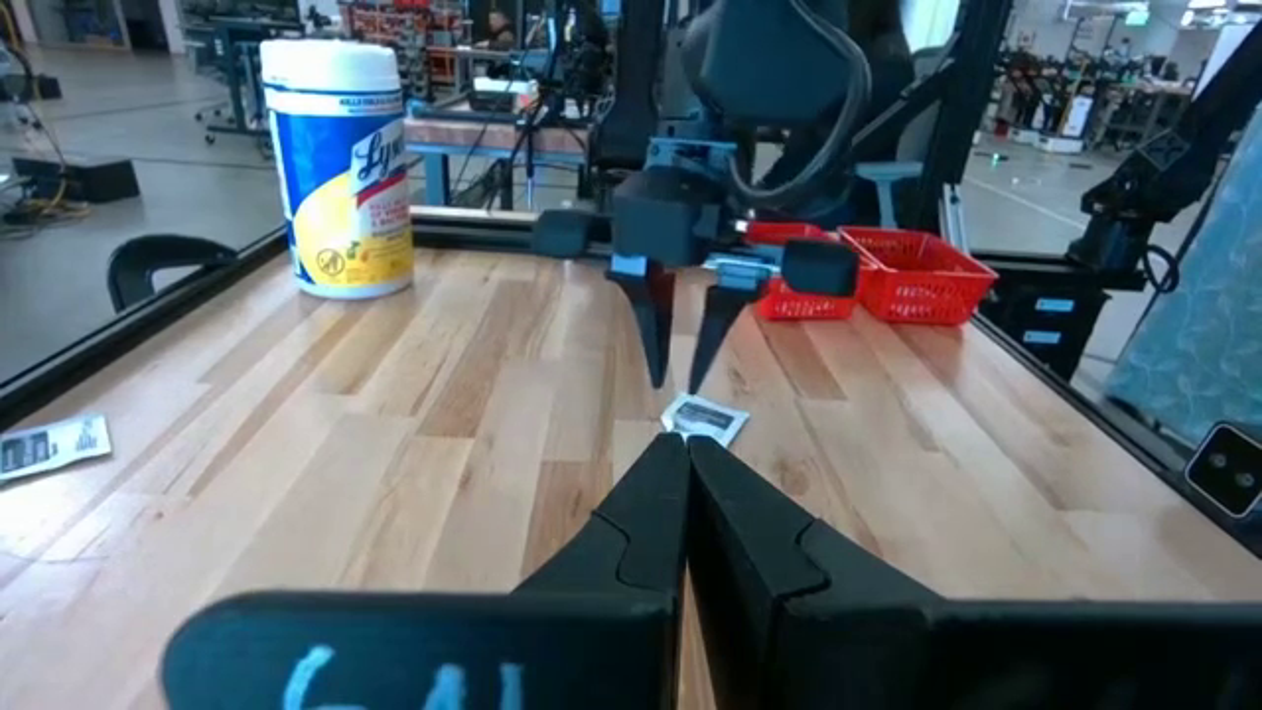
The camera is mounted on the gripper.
Q: What size is the wipes canister along its longest edge in cm?
A: 21.1
Q: narrower than 20 cm, the wipes canister?
A: Yes.
